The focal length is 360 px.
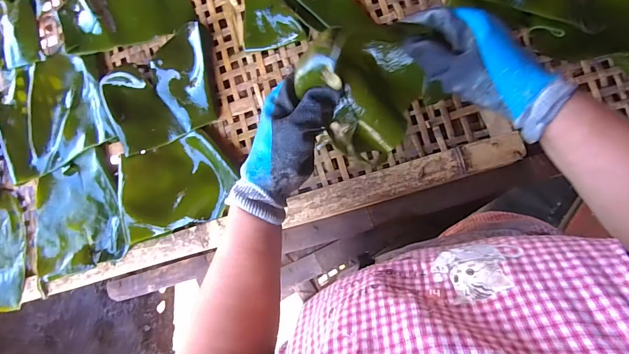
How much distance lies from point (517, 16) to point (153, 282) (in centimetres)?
66.8

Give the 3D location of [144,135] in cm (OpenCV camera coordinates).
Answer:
(-26.4, -6.4, 56.2)

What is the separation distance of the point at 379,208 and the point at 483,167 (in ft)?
0.48

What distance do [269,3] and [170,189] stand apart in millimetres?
318

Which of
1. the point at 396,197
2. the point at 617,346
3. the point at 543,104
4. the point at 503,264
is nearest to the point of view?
the point at 617,346

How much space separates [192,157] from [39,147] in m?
0.27

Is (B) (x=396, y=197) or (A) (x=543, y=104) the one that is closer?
(A) (x=543, y=104)

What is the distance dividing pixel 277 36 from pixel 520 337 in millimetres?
479

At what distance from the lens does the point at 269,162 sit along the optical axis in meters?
0.34

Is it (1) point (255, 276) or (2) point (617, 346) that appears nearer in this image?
(2) point (617, 346)

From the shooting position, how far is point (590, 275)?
215mm

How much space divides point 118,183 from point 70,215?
111 millimetres

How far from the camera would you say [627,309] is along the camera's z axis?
7.56 inches

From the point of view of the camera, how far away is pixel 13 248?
1.966 ft

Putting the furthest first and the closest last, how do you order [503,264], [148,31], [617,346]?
[148,31]
[503,264]
[617,346]

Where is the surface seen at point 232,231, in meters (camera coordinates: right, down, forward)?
(-0.078, 0.051, 0.344)

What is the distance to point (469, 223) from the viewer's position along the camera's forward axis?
70.1 cm

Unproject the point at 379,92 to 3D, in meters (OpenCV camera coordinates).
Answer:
(0.068, -0.088, 0.383)

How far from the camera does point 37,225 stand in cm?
59.5

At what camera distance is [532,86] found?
1.004ft

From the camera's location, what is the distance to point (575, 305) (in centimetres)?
20.4

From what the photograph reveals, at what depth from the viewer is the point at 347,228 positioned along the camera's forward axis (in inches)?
21.05
